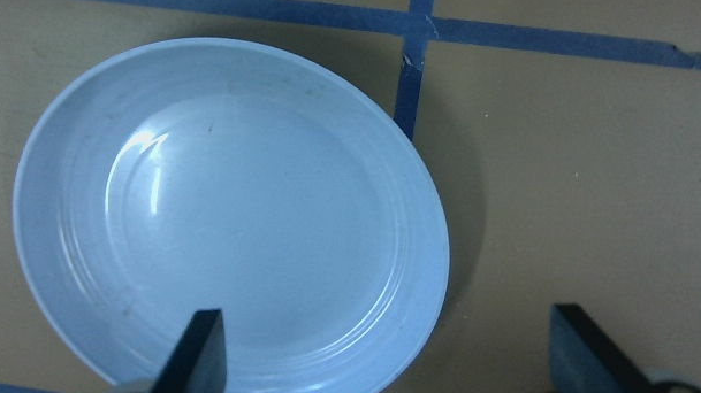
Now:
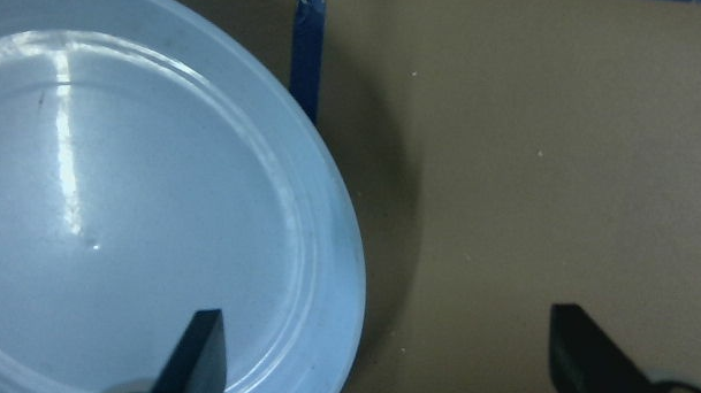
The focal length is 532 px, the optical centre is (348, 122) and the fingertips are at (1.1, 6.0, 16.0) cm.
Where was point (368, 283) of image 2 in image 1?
[450, 268]
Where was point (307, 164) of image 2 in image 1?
[406, 178]
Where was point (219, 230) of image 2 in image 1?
[334, 225]
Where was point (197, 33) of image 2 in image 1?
[331, 85]
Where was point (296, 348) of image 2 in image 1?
[387, 314]
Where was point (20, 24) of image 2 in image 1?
[205, 78]
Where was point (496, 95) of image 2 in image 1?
[546, 132]
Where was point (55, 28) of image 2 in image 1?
[228, 79]
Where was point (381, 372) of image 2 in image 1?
[448, 333]
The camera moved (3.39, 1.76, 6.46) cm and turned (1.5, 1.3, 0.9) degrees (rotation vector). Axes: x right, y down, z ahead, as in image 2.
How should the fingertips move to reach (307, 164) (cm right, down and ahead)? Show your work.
In image 1: (406, 178)
Lens distortion: small
With the camera's turn undone = (406, 178) rotated by (-1.5, -1.3, -0.9) degrees = (395, 191)
Shift in x = 395 − 307 = 88 px
Pixels from centre = 395 − 348 = 47 px
Depth = (focal length × move right − pixels from centre × move ahead) / shift = (532 × 3.39 − 47 × 6.46) / 88 = (1803.48 − 303.62) / 88 = 1499.86 / 88 = 17.0 cm
Right of the camera = (x − centre x) × depth / focal length = (307 − 348) × 17.0 / 532 = -1.3 cm
Down from the camera = (y − centre y) × depth / focal length = (164 − 122) × 17.0 / 532 = 1.3 cm
Offset = (right, down, depth) − fingertips = (-1.3, 1.3, 17.0) − (1.1, 6.0, 16.0) = (-2.4, -4.7, 1.0) cm
Between the fingers? no
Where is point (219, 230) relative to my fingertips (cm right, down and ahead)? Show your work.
In image 1: (334, 225)
Lens distortion: small
With the camera's turn undone = (334, 225) rotated by (-1.5, -1.3, -0.9) degrees = (324, 240)
Shift in x = 324 − 219 = 105 px
Pixels from centre = 324 − 348 = -24 px
Depth = (focal length × move right − pixels from centre × move ahead) / shift = (532 × 3.39 − (-24) × 6.46) / 105 = (1803.48 − (-155.04)) / 105 = 1958.52 / 105 = 18.7 cm
Right of the camera = (x − centre x) × depth / focal length = (219 − 348) × 18.7 / 532 = -4.5 cm
Down from the camera = (y − centre y) × depth / focal length = (230 − 122) × 18.7 / 532 = 3.8 cm
Offset = (right, down, depth) − fingertips = (-4.5, 3.8, 18.7) − (1.1, 6.0, 16.0) = (-5.6, -2.2, 2.7) cm
Between the fingers? no
